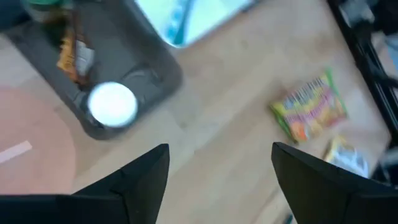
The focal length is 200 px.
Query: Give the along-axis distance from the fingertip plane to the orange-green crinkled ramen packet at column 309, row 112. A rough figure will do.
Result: 30 centimetres
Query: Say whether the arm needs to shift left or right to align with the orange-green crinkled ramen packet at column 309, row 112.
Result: Right
